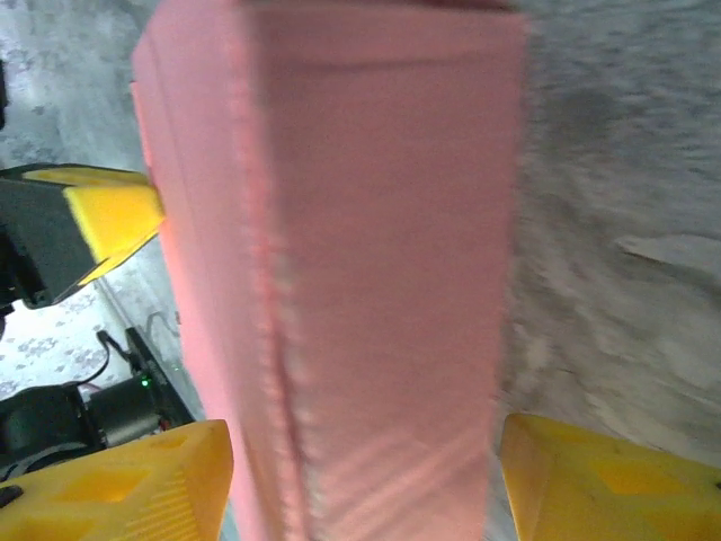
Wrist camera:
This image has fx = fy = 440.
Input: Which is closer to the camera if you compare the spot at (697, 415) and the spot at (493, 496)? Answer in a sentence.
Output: Comparing how far the spot at (697, 415) and the spot at (493, 496) are from the camera, the nearer is the spot at (697, 415).
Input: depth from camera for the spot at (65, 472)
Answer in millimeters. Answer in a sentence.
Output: In camera coordinates, the spot at (65, 472) has a depth of 69 millimetres.
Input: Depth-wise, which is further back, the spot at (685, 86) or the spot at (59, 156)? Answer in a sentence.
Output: In this photo, of the spot at (685, 86) and the spot at (59, 156), the more distant one is the spot at (59, 156).
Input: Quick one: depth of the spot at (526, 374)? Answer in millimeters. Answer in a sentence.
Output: From where the picture was taken, the spot at (526, 374) is about 107 millimetres away.
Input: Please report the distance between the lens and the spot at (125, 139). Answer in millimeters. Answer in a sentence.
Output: In camera coordinates, the spot at (125, 139) has a depth of 323 millimetres.
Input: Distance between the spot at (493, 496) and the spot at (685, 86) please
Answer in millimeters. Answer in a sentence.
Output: The vector from the spot at (493, 496) to the spot at (685, 86) has a length of 113 millimetres.
